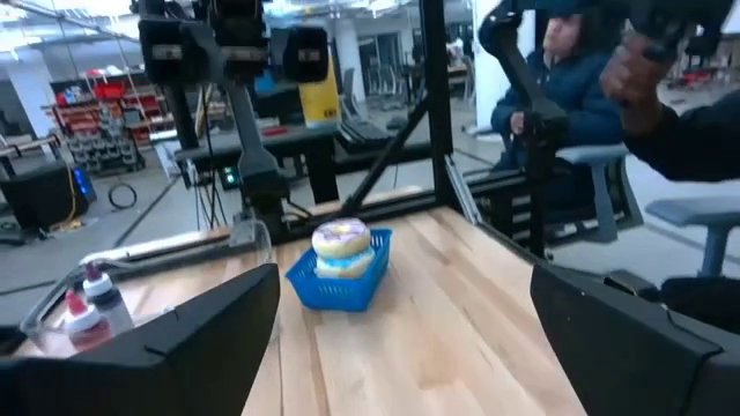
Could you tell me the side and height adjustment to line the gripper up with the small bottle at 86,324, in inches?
Left by 12.1 inches, then down by 7.3 inches.
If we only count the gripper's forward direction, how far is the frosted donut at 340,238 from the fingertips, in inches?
14.1 inches.
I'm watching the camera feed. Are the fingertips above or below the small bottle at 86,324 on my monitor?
Above.
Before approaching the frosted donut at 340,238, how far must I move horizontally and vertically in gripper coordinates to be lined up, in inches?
Left by 2.2 inches, then down by 5.8 inches.
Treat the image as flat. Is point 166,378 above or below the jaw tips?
Below.
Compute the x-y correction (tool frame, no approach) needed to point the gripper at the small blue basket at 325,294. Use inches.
Left by 2.9 inches, then down by 8.3 inches.
